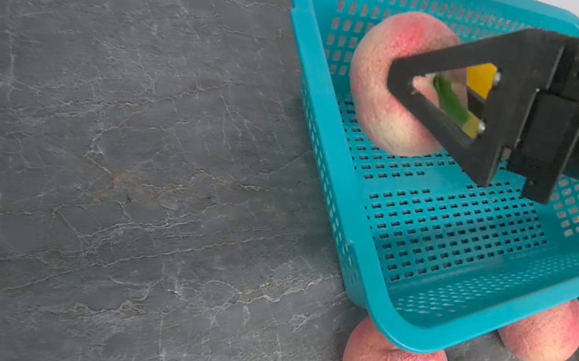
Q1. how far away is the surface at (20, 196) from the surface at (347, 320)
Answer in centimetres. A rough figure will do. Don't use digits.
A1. Twenty-two centimetres

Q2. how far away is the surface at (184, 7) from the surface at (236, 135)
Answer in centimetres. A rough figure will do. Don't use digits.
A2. Eleven centimetres

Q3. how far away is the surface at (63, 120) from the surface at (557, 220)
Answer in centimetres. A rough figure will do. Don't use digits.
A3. Forty-six centimetres

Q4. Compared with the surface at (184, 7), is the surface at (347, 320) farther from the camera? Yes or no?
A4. No

